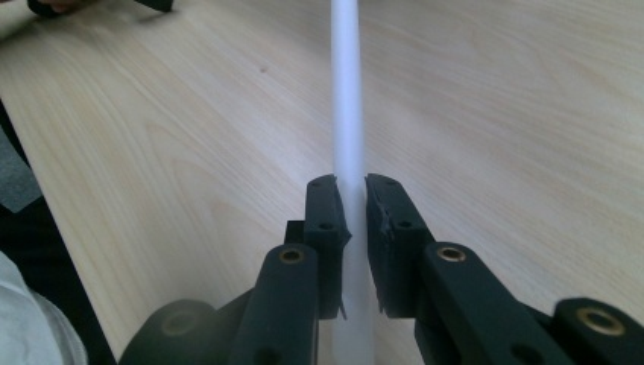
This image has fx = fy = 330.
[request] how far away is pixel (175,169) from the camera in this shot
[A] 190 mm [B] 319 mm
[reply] A
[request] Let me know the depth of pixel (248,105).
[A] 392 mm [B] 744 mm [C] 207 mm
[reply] C
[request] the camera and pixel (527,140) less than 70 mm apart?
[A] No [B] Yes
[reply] A
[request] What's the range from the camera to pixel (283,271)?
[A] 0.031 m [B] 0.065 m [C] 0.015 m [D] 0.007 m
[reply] B
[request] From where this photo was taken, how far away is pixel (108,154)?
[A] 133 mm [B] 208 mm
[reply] B
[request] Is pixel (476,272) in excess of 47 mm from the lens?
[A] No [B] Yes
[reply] B
